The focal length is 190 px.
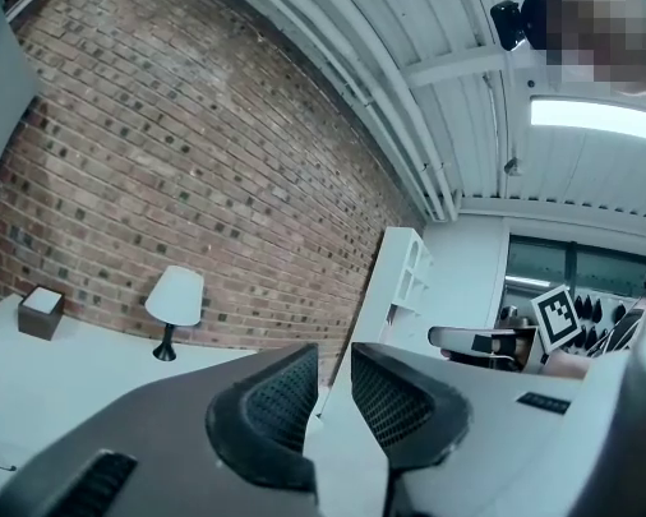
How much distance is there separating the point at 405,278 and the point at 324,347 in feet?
2.965

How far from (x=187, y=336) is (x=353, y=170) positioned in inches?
58.12

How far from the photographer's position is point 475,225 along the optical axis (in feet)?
6.877

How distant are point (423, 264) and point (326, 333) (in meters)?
1.203

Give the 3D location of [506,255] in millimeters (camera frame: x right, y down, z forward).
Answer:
(2204, -4, 1767)

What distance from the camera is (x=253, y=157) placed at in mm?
862

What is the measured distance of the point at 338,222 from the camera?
4.422ft

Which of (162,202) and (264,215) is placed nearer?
(162,202)

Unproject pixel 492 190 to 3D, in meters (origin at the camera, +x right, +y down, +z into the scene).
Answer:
(2.170, -0.854, 1.874)

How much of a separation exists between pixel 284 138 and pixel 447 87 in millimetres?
1389

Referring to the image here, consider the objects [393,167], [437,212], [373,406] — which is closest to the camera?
[373,406]

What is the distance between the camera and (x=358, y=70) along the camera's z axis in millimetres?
896

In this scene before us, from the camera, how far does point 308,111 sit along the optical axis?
1.006 metres

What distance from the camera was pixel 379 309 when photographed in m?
1.487

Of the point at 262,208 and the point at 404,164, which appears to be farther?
the point at 404,164

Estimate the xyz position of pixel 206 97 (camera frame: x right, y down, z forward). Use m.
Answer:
(-0.541, -0.718, 0.635)

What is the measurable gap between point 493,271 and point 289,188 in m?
2.419

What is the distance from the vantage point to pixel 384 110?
1.119 metres

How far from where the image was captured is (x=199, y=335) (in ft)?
2.714

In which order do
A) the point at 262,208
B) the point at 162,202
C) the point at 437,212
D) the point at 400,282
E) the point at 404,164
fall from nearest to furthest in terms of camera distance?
the point at 162,202
the point at 262,208
the point at 400,282
the point at 404,164
the point at 437,212

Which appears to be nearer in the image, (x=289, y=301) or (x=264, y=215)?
(x=264, y=215)

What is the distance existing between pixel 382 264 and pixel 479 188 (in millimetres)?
1815

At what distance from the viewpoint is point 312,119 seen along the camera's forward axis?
3.389ft
